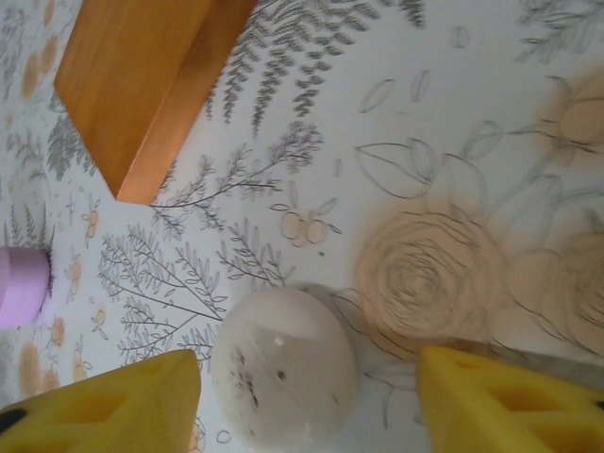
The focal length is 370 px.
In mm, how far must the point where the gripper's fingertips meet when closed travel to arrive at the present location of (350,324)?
23

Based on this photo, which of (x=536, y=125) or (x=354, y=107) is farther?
(x=354, y=107)

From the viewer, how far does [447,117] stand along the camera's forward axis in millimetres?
99

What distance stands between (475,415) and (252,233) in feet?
0.310

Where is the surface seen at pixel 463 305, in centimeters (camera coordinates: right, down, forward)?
(4.0, 2.0, 9.3)

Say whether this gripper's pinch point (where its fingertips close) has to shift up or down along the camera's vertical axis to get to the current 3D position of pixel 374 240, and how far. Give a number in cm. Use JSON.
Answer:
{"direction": "up", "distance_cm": 3.1}

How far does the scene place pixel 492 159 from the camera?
91mm

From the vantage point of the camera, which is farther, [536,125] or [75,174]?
[75,174]

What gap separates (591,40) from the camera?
0.081 metres

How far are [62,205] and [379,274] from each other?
0.235m

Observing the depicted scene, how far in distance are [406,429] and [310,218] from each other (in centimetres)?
6.8

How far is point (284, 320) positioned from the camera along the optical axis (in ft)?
0.334

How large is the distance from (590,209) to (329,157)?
71mm

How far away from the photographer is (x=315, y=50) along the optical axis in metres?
0.128

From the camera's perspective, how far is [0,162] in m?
0.341

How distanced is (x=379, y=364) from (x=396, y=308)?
0.017 meters

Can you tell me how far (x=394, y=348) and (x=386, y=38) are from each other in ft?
0.302

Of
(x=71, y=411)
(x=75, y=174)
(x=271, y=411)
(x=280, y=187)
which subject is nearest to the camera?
(x=71, y=411)

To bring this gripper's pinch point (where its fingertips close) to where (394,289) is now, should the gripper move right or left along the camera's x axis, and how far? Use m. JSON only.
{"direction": "right", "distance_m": 0.024}

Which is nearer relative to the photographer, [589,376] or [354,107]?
[589,376]

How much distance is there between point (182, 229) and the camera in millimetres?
165

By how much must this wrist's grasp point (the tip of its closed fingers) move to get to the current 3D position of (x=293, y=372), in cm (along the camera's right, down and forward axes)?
(-0.4, 0.3, 0.5)

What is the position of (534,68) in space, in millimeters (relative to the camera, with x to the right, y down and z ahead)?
(55, -38, 87)

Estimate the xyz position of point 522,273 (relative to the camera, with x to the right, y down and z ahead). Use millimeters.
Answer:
(51, 11, 86)

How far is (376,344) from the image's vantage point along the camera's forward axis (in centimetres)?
10.6

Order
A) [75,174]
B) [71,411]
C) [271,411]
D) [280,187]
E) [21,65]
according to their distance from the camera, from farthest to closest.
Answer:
[21,65] → [75,174] → [280,187] → [271,411] → [71,411]

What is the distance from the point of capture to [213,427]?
0.468ft
